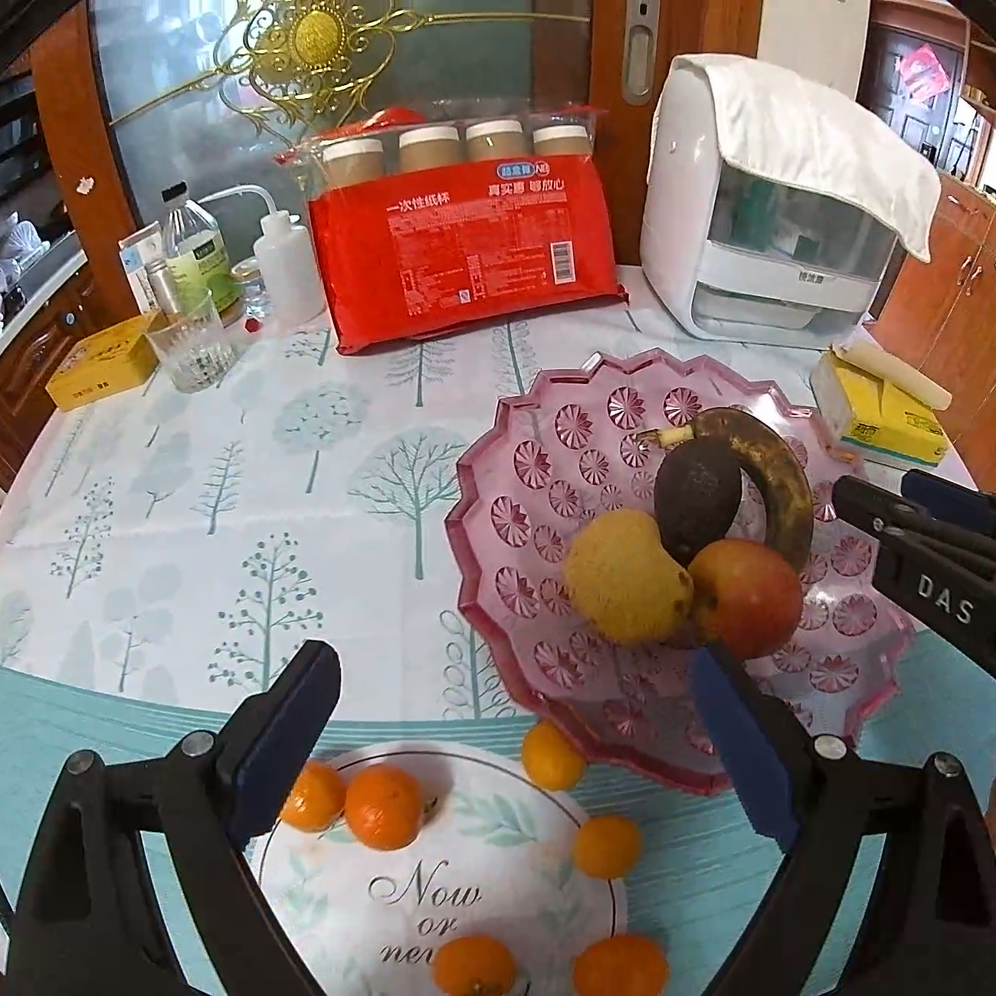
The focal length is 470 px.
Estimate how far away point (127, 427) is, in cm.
37.6
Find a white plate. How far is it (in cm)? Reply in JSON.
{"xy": [359, 905], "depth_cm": 17.7}
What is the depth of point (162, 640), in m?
0.255
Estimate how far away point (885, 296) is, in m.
1.783
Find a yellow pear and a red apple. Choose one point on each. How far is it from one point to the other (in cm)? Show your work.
Yellow pear: pixel (624, 579), depth ≈ 21.7 cm
Red apple: pixel (750, 606), depth ≈ 21.2 cm
Difference across the image ≈ 6.9 cm
Depth difference = 21.7 - 21.2 = 0.5 cm
Straight-line distance = √(difference across the image² + depth difference²) = √(6.9² + 0.5²) = 6.9 cm
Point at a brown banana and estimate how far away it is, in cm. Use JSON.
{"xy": [781, 476], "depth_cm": 26.4}
